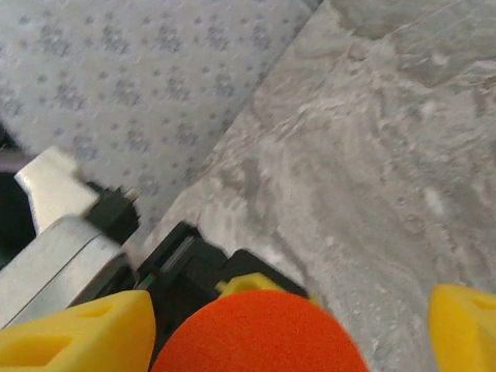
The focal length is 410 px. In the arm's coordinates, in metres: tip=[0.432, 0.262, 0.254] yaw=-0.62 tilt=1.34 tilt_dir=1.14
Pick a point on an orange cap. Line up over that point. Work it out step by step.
Orange cap: at (254, 345)
Where the gripper would land: (296, 310)
Error right in the image ≈ -0.009 m
Error up in the image ≈ -0.008 m
Image right, in the arm's axes = (cos(yaw), sin(yaw)) = (cos(-0.62), sin(-0.62)) = (0.814, -0.581)
Image up, in the arm's axes = (-sin(yaw), cos(yaw)) = (0.581, 0.814)
Move = error right × image right + error up × image up = -0.009 × (0.814, -0.581) + (-0.008) × (0.581, 0.814) = (-0.012, -0.001) m
New position = tip + move = (0.432, 0.262) + (-0.012, -0.001) = (0.420, 0.261) m
Distance to move = √((-0.012)² + (-0.001)²) = 0.012 m
Lined up already (within 0.02 m)? 0.012 < 0.02, so yes
